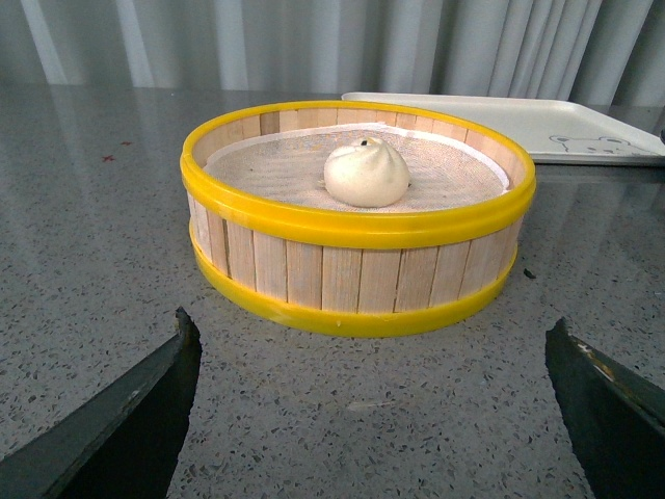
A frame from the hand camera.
range to the steamer basket located at (353, 271) ... 190 millimeters
